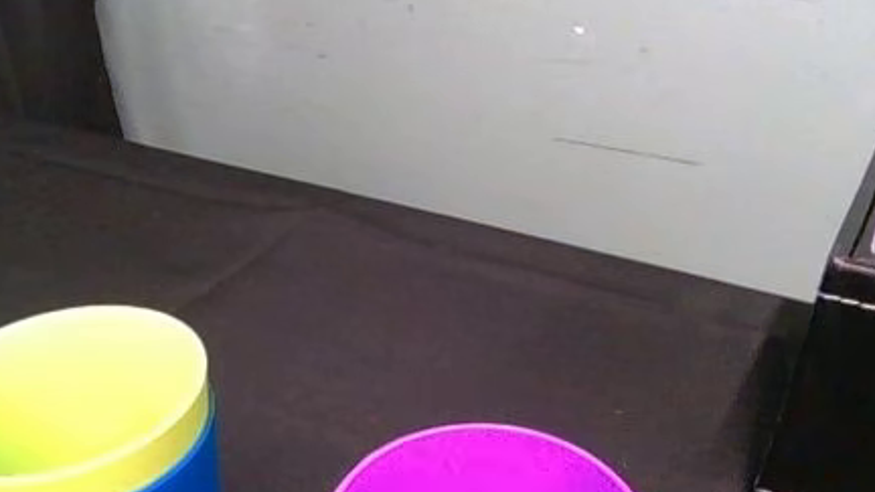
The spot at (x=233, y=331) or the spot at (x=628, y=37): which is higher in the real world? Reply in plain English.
The spot at (x=628, y=37) is higher.
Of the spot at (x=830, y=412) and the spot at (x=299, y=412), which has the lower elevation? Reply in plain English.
It's the spot at (x=299, y=412).
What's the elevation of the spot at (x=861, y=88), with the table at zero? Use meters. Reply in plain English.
Its height is 0.027 metres.
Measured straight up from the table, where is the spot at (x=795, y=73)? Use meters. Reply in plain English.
Its height is 0.031 metres.
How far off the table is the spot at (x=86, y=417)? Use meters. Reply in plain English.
Its height is 0.065 metres.
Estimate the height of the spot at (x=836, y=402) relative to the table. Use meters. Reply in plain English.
It's 0.053 metres up.
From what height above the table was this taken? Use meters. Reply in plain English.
The camera is at 0.198 metres.
